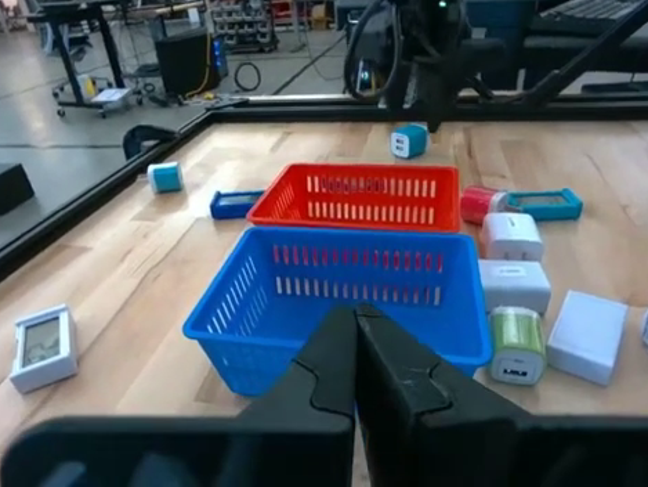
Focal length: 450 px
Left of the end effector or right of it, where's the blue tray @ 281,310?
left

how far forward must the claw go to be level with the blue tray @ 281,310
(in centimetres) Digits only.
18.8

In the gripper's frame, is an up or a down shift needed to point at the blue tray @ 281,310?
down

